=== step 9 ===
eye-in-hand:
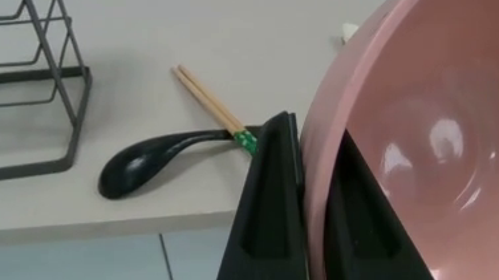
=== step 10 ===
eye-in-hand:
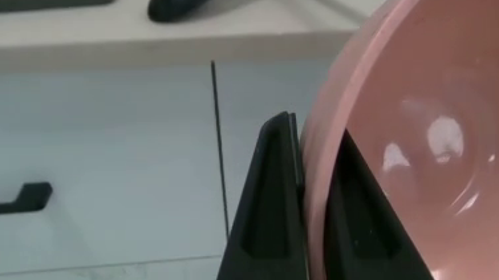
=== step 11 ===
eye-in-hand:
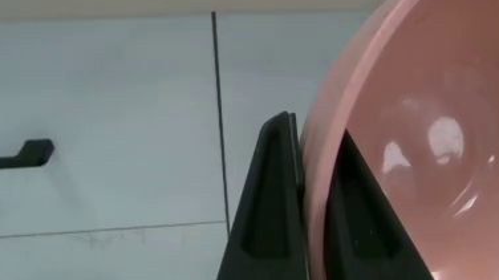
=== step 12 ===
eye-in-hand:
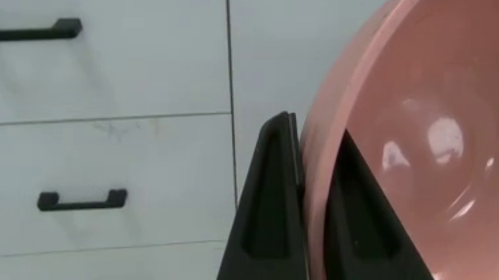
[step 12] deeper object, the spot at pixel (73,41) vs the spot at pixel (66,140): the spot at pixel (66,140)
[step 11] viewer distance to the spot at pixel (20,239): 44 centimeters
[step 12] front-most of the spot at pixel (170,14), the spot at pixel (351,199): the spot at pixel (351,199)
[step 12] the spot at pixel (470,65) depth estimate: 15 centimeters
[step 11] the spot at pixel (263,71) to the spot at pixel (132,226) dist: 21 centimeters
